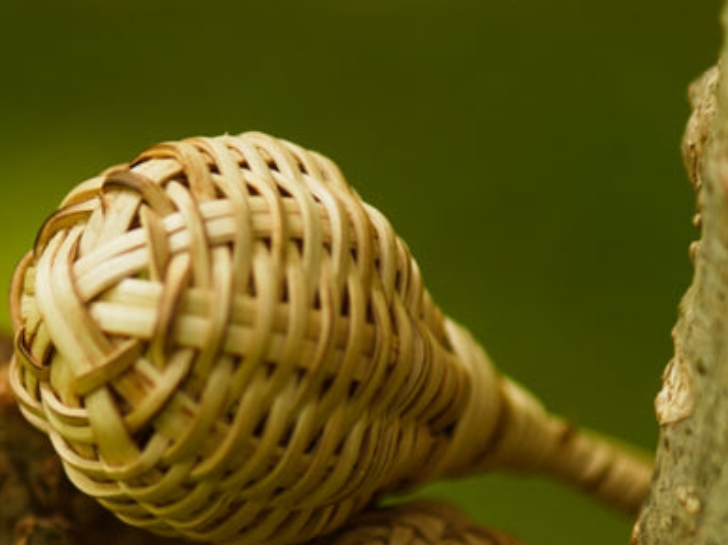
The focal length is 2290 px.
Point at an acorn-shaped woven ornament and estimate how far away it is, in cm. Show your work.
Position in the image: (260, 354)
Edge pixels: (17, 269), (644, 483)
Size in the image = sqrt((644 - 17)^2 + (483 - 269)^2) = 663 px
True size ≈ 9.0 cm
Distance = focal length * true size / size in the image = 2290 * 9.0 / 663 = 31.1 cm
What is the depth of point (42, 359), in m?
0.314
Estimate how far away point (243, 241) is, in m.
0.304
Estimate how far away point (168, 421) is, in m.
0.305
